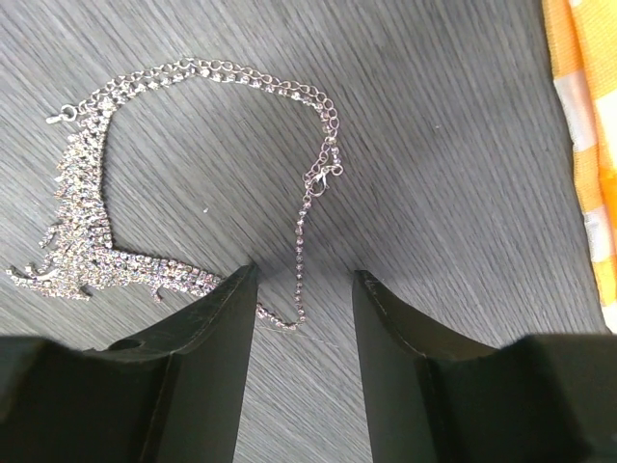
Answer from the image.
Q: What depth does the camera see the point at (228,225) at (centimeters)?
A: approx. 13.9 centimeters
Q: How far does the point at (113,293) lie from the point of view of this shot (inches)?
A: approx. 6.1 inches
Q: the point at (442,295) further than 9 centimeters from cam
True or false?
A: true
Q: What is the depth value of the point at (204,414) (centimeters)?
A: approx. 8.0 centimeters
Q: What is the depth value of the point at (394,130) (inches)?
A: approx. 4.8 inches
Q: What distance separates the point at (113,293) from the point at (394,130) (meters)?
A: approx. 0.128 meters
